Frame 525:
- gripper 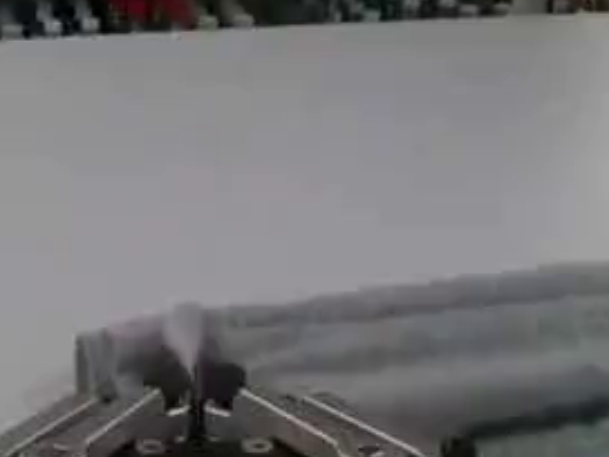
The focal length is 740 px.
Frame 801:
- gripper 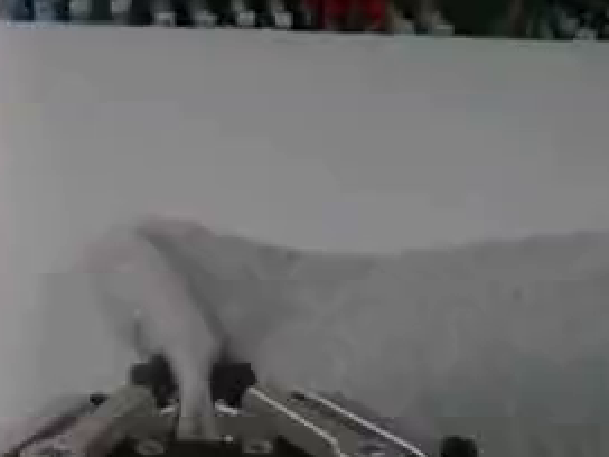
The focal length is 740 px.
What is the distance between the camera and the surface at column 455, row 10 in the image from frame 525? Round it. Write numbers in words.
One hundred fifty-six centimetres
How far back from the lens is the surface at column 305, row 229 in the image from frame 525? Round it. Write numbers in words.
Thirty-three centimetres
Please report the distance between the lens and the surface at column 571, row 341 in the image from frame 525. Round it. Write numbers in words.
Twenty-nine centimetres
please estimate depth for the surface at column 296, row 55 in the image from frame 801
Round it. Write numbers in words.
Fifty-two centimetres
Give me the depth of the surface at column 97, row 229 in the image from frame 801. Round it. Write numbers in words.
Thirty-one centimetres
